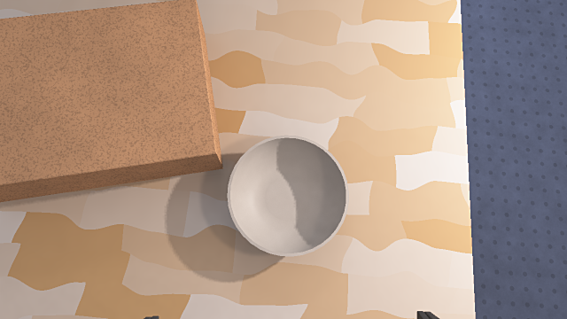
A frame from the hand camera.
What two moves in the plane normal to the approach direction would put the TCP in line with the box at [104, 98] in inches? Answer in a sentence. Shift 7.1 in left and 4.2 in up.
Quick one: gripper-relative move to the bowl at [288, 196], all three components in inches? Answer in a sentence. It needs 0.1 in right, 0.1 in up and 11.7 in forward.
How big is the gap between the gripper tips and the spot at [330, 269] in inches? Tell me briefly. Estimated at 11.6 in.
